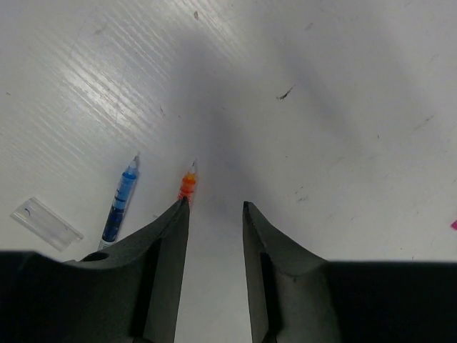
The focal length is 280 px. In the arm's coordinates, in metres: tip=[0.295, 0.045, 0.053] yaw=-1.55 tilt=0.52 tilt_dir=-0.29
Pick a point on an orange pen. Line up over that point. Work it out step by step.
Orange pen: at (189, 180)
Going straight down, the gripper lands at: (207, 173)
Gap right in the image ≈ -0.013 m
Gap up in the image ≈ -0.004 m
Image right, in the arm's axes = (cos(yaw), sin(yaw)) = (cos(-1.55), sin(-1.55)) = (0.021, -1.000)
Image up, in the arm's axes = (-sin(yaw), cos(yaw)) = (1.000, 0.021)
Move = gap right × image right + gap up × image up = -0.013 × (0.021, -1.000) + (-0.004) × (1.000, 0.021) = (-0.004, 0.013) m
Target = tip + move = (0.295, 0.045) + (-0.004, 0.013) = (0.291, 0.058) m
Length of the move = √((-0.004)² + 0.013²) = 0.014 m
Already lined up (within 0.02 m)? 0.014 < 0.02, so yes
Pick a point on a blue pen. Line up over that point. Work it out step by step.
Blue pen: at (127, 181)
Going straight down, the gripper lands at: (207, 173)
Gap right in the image ≈ -0.053 m
Gap up in the image ≈ -0.002 m
Image right, in the arm's axes = (cos(yaw), sin(yaw)) = (cos(-1.55), sin(-1.55)) = (0.021, -1.000)
Image up, in the arm's axes = (-sin(yaw), cos(yaw)) = (1.000, 0.021)
Move = gap right × image right + gap up × image up = -0.053 × (0.021, -1.000) + (-0.002) × (1.000, 0.021) = (-0.003, 0.053) m
Target = tip + move = (0.295, 0.045) + (-0.003, 0.053) = (0.292, 0.098) m
Length of the move = √((-0.003)² + 0.053²) = 0.053 m
Already lined up (within 0.02 m)? 0.053 ≥ 0.02, so no
